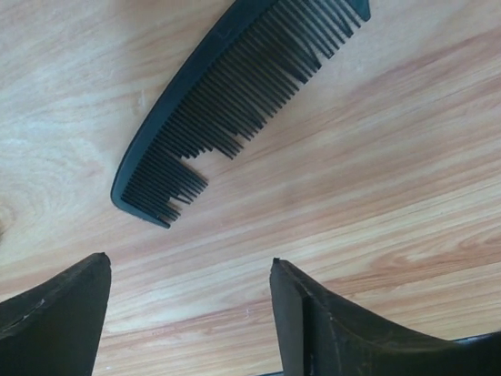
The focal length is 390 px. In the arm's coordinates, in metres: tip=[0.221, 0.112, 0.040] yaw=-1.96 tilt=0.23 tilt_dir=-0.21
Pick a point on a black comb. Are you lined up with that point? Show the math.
Black comb: pixel (257, 55)
Where the gripper would land: (194, 217)
Gap right in the picture: about 0.024 m
Gap up in the picture: about 0.069 m
Picture right, in the arm's axes = (cos(yaw), sin(yaw)) = (cos(-1.96), sin(-1.96)) = (-0.379, -0.925)
Picture up, in the arm's axes = (-sin(yaw), cos(yaw)) = (0.925, -0.379)
Move = gap right * picture right + gap up * picture up = 0.024 * (-0.379, -0.925) + 0.069 * (0.925, -0.379) = (0.055, -0.048) m
Target = tip + move = (0.221, 0.112) + (0.055, -0.048) = (0.276, 0.064) m
Distance to move = sqrt(0.055^2 + (-0.048)^2) = 0.073 m
Lined up (within 0.02 m)? 0.073 >= 0.02, so no
